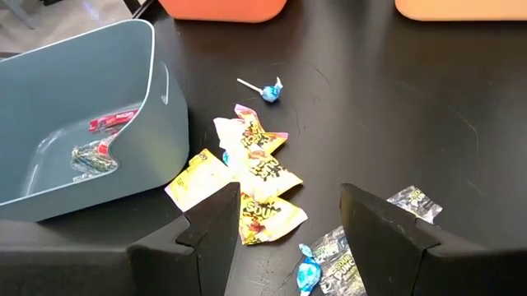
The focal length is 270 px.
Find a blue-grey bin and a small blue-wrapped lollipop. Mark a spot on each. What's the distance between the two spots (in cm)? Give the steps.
Blue-grey bin: at (95, 75), depth ≈ 36.4 cm
Small blue-wrapped lollipop: at (269, 94), depth ≈ 35.4 cm
Gap across the image ≈ 24.1 cm
Depth gap = 36.4 − 35.4 = 1.0 cm
Distance = √(gap across the image² + depth gap²) = √(24.1² + 1.0²) = 24.1 cm
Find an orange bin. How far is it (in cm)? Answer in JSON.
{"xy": [244, 16], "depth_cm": 45.0}
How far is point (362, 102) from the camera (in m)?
0.33
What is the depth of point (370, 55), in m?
0.37
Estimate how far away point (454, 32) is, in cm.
36.2
